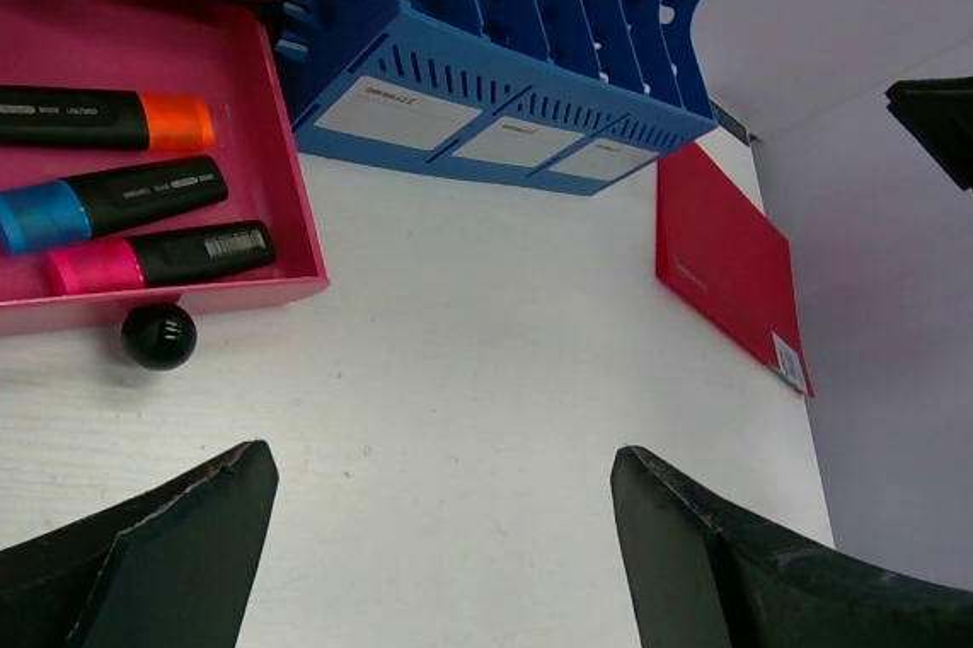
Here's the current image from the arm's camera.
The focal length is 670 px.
**After mirroring the image left-to-right, is the blue marker at (103, 202) on the right or left side?**
Right

**A vertical line starts at the photo's centre and slides sideways. To reach a side edge without ever crossing the blue marker at (103, 202), which way should it slide, right or left?**
Right

